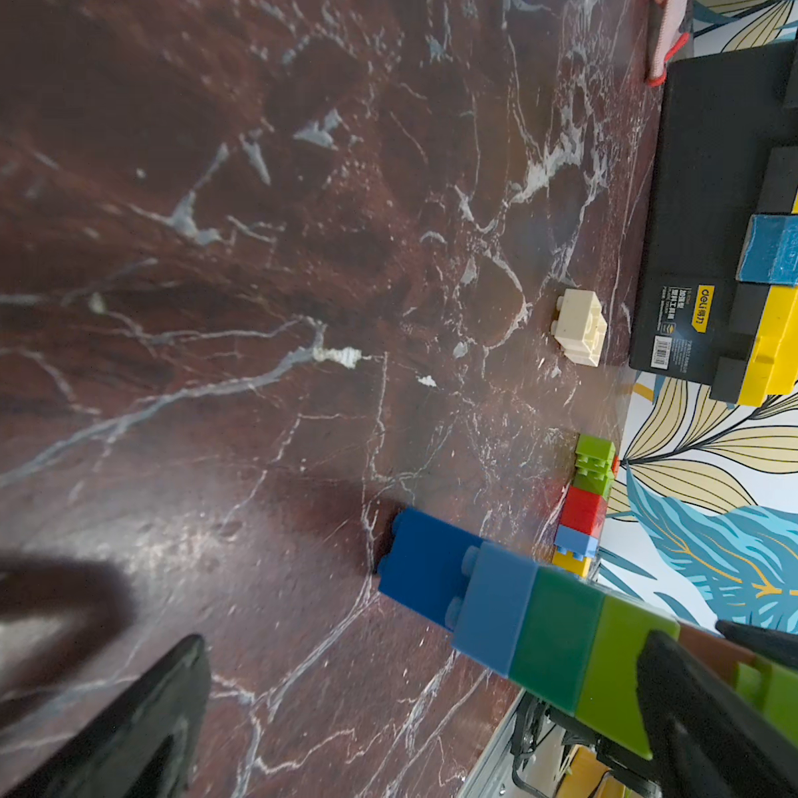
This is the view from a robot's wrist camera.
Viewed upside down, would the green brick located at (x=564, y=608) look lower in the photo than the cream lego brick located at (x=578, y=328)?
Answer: No.
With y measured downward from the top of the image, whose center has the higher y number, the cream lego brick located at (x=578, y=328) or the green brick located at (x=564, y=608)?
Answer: The green brick.
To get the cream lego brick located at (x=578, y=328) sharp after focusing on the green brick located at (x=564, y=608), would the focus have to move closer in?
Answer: No.
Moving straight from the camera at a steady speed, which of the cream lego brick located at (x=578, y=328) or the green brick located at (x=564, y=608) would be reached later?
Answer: The cream lego brick.
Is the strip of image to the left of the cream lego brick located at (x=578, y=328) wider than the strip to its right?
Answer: Yes.
